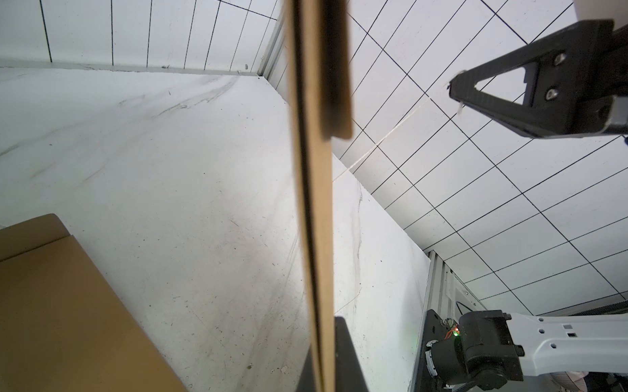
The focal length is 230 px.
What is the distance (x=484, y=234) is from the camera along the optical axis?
56.3 centimetres

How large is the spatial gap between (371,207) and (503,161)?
0.31 metres

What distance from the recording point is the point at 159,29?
436 millimetres

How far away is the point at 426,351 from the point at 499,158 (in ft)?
1.36

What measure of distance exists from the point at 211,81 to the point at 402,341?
0.65 metres

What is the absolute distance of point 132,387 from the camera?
0.21m

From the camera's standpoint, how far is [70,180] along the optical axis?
0.28 meters

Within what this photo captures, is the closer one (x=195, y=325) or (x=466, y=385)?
(x=195, y=325)

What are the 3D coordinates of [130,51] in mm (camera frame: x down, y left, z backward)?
(-246, 334, -430)

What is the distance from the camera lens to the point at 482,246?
0.58m

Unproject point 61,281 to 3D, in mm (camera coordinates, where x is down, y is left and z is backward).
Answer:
(76, 238, -223)

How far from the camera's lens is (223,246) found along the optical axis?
329 mm

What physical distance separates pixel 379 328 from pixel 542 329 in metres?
0.23

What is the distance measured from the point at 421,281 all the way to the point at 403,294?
9.2cm

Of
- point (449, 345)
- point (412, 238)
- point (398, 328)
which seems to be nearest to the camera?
point (449, 345)

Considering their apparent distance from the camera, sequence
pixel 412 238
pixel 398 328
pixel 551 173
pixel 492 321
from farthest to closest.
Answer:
pixel 412 238 → pixel 551 173 → pixel 398 328 → pixel 492 321

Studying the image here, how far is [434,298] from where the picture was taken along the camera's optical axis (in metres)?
0.52

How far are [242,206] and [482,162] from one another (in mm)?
531

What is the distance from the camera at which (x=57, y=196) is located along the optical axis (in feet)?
0.86

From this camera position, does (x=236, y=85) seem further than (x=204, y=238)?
Yes

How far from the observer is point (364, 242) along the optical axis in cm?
50.9

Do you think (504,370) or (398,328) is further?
(398,328)

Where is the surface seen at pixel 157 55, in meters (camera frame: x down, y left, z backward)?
(-0.262, 0.310, -0.467)
